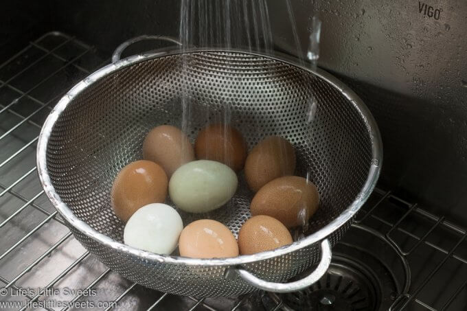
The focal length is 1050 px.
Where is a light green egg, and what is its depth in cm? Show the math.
Position in the image: (202, 186)
Edges: (169, 192), (237, 179)
Size in the image = √((237 − 169)² + (192 − 179)²) = 69 px
Actual size ≈ 5.7 cm
Depth = focal length × actual size ÷ size in the image = 1050 × 5.7 ÷ 69 = 86.7 cm
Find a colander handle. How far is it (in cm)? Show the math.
Position in the image: (295, 283)
Edges: (253, 285), (330, 263)
Size in the image = √((330 − 253)² + (285 − 263)²) = 80 px
Actual size ≈ 5.5 cm
Depth = focal length × actual size ÷ size in the image = 1050 × 5.5 ÷ 80 = 72.2 cm
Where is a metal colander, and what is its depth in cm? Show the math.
Position in the image: (208, 97)
Edges: (38, 154), (378, 163)
Size in the image = √((378 − 38)² + (163 − 154)²) = 340 px
Actual size ≈ 28.5 cm
Depth = focal length × actual size ÷ size in the image = 1050 × 28.5 ÷ 340 = 88.0 cm
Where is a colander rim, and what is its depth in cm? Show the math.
Position in the image: (207, 261)
Edges: (36, 163), (380, 168)
Size in the image = √((380 − 36)² + (168 − 163)²) = 344 px
Actual size ≈ 25.7 cm
Depth = focal length × actual size ÷ size in the image = 1050 × 25.7 ÷ 344 = 78.4 cm
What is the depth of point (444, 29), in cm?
80.3
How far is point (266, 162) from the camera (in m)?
0.860
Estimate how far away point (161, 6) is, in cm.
95.6
